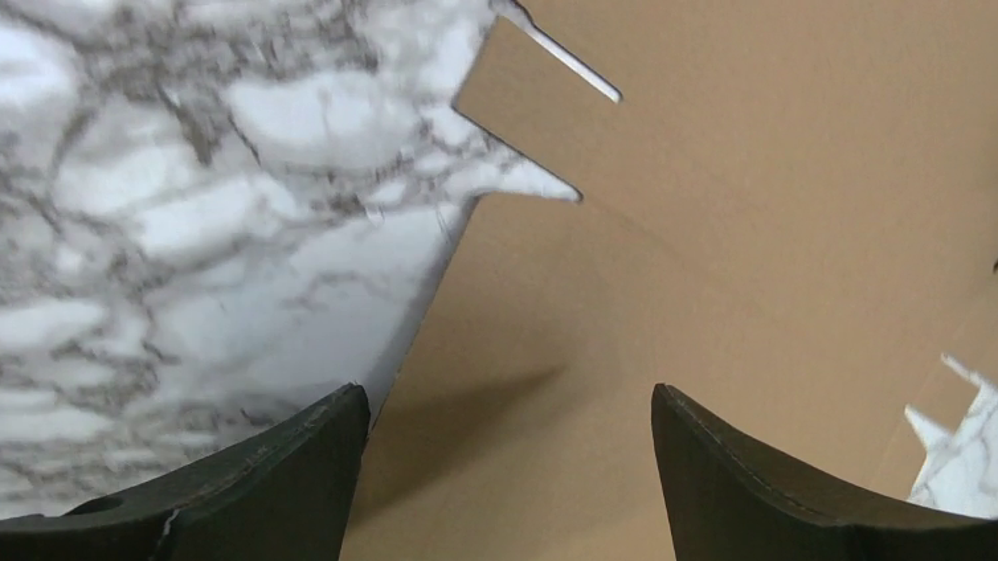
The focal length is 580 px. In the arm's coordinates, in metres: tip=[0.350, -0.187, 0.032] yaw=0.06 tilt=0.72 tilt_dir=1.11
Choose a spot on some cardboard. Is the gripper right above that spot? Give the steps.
Cardboard: at (813, 168)
Spot straight below the gripper: (485, 375)
Error right in the picture ≈ 0.117 m
Error up in the picture ≈ 0.058 m
Picture right, in the arm's axes = (cos(yaw), sin(yaw)) = (cos(0.06), sin(0.06)) = (0.998, 0.060)
Picture up, in the arm's axes = (-sin(yaw), cos(yaw)) = (-0.060, 0.998)
Move = error right × picture right + error up × picture up = 0.117 × (0.998, 0.060) + 0.058 × (-0.060, 0.998) = (0.113, 0.065) m
Goal = tip + move = (0.350, -0.187) + (0.113, 0.065) = (0.463, -0.122) m
Length of the move = √(0.113² + 0.065²) = 0.130 m
Lined up (within 0.02 m)? 0.130 ≥ 0.02, so no
